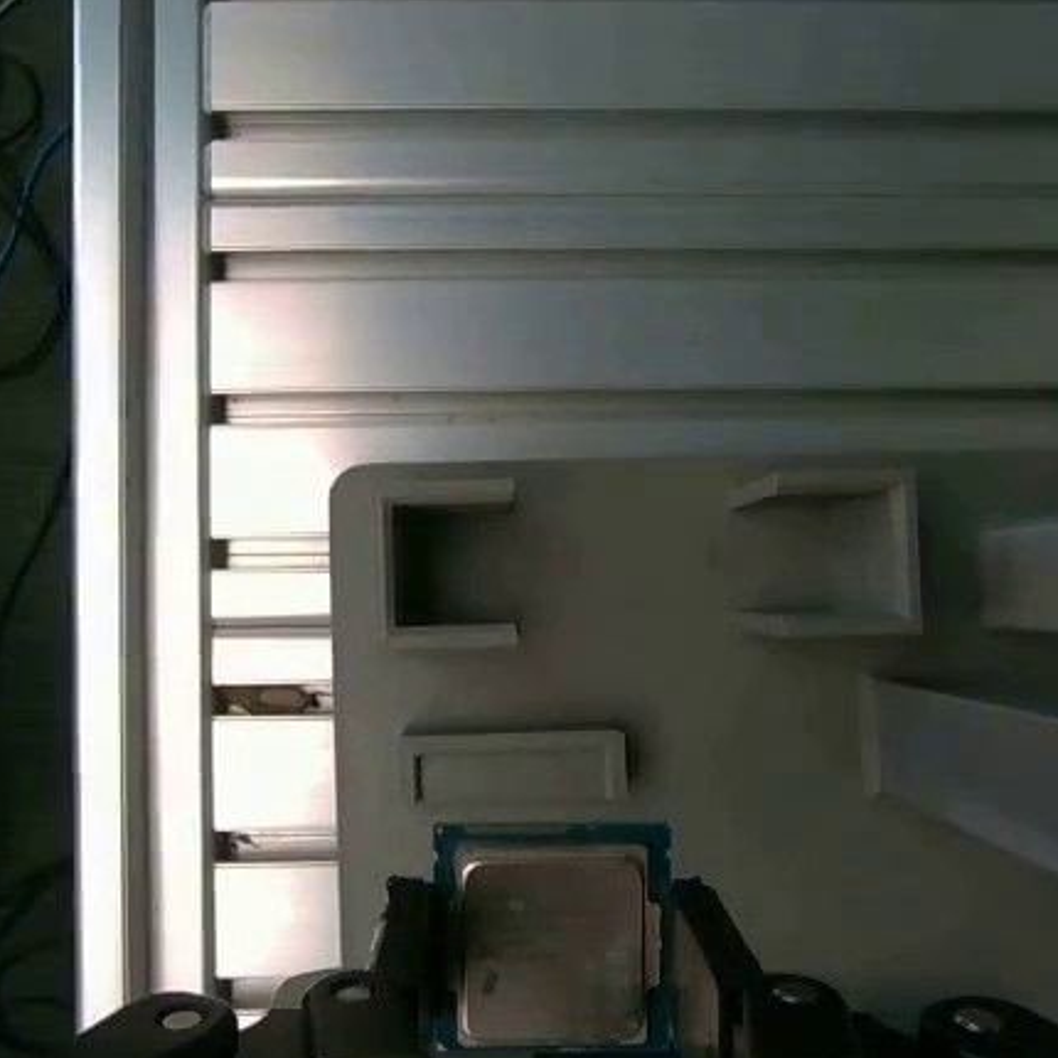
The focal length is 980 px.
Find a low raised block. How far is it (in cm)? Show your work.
Location: (513, 766)
Edges: (401, 772), (623, 765)
Apparent span = sqrt((623 - 401)^2 + (772 - 765)^2) = 222 px
Physical span ≈ 5.6 cm
Depth = focal length * physical span / apparent span = 980 * 5.6 / 222 = 24.7 cm
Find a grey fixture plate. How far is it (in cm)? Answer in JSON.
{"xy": [808, 761], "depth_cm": 26.1}
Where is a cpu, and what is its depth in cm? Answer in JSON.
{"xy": [549, 943], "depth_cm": 15.2}
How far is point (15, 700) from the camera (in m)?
1.09
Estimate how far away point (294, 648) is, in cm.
26.7
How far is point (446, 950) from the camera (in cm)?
15.1
